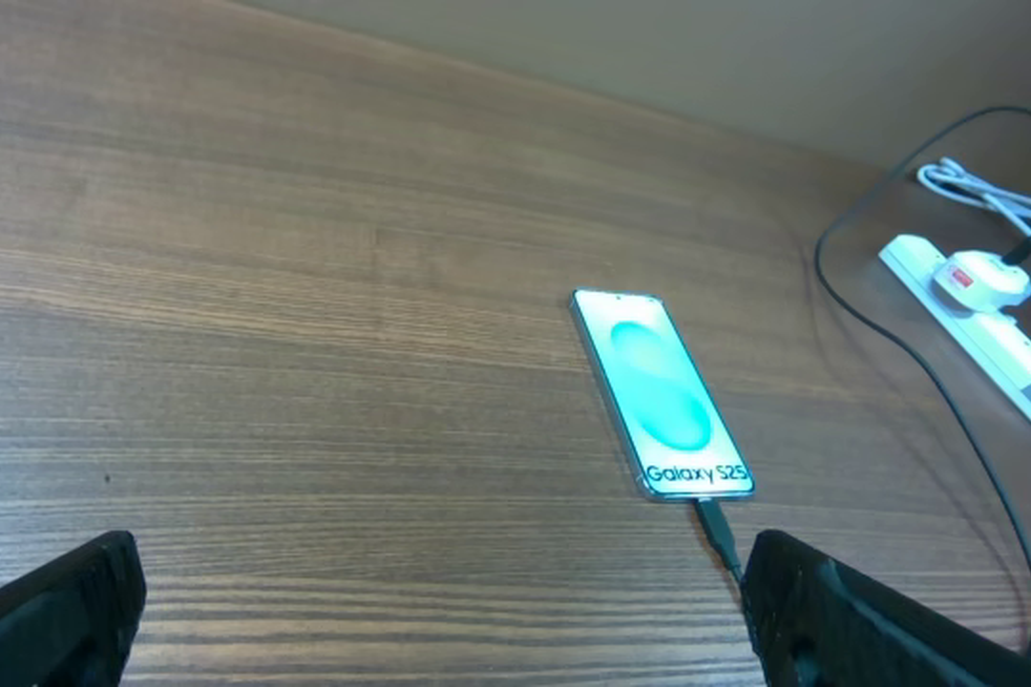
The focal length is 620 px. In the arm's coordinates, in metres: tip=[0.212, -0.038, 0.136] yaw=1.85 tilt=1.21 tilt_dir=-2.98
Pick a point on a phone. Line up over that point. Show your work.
Phone: pixel (686, 458)
Going straight down, the gripper lands: below the image
Offset right in the image ≈ 0.178 m
Offset up in the image ≈ 0.138 m
Image right, in the arm's axes = (cos(yaw), sin(yaw)) = (cos(1.85), sin(1.85)) = (-0.276, 0.961)
Image up, in the arm's axes = (-sin(yaw), cos(yaw)) = (-0.961, -0.276)
Move = offset right * image right + offset up * image up = 0.178 * (-0.276, 0.961) + 0.138 * (-0.961, -0.276) = (-0.182, 0.133) m
New position = tip + move = (0.212, -0.038) + (-0.182, 0.133) = (0.030, 0.095) m
Distance to move = sqrt((-0.182)^2 + 0.133^2) = 0.225 m
Lined up to begin with (within 0.02 m)? 0.225 >= 0.02, so no
